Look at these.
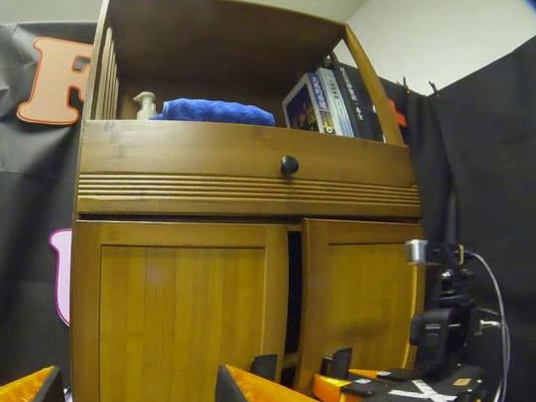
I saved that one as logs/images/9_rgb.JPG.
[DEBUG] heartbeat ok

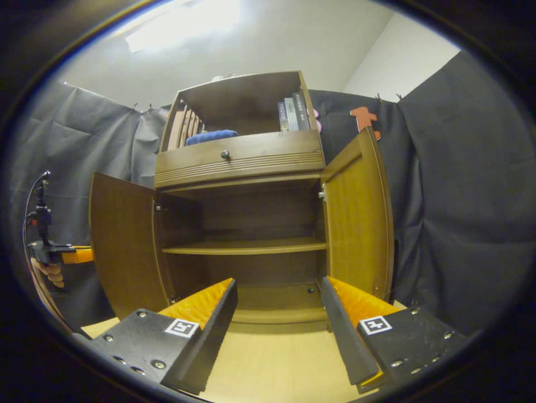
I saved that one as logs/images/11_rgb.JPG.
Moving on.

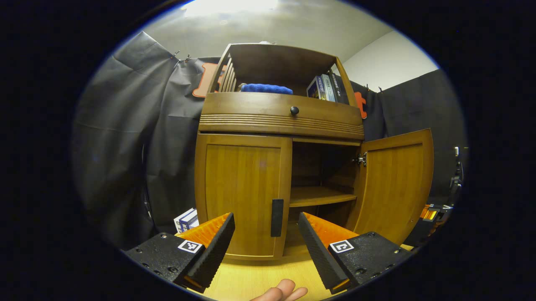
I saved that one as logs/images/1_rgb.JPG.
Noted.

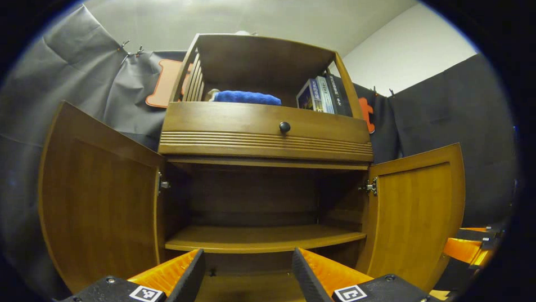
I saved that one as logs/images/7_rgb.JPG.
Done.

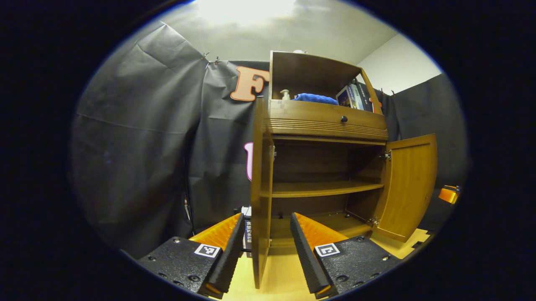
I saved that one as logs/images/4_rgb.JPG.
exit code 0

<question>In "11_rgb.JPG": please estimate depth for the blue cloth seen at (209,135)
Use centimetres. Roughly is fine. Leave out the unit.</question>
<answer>56</answer>
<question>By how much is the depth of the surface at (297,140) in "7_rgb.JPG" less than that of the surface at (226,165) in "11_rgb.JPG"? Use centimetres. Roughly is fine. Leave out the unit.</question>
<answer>12</answer>
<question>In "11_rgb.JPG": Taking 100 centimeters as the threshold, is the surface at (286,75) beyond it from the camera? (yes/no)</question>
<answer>No</answer>
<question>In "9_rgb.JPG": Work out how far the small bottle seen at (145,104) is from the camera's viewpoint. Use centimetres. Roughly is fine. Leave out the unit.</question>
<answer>60</answer>
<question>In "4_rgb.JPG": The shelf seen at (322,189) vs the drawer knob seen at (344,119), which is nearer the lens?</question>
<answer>drawer knob</answer>
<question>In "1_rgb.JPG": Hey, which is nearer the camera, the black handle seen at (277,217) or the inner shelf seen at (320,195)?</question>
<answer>black handle</answer>
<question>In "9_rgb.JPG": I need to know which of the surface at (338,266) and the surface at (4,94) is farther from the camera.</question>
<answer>surface at (4,94)</answer>
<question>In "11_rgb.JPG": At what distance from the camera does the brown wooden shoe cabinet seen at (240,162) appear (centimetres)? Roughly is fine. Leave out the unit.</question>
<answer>52</answer>
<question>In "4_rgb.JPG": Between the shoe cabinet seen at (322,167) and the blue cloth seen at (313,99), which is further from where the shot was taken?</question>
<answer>shoe cabinet</answer>
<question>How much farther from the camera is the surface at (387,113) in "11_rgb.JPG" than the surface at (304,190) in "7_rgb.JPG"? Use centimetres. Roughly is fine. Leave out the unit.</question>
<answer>12</answer>
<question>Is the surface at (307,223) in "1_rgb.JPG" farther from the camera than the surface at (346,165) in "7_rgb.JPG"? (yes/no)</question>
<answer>No</answer>
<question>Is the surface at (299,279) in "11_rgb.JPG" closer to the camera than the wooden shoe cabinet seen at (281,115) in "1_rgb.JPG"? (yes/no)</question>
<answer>No</answer>
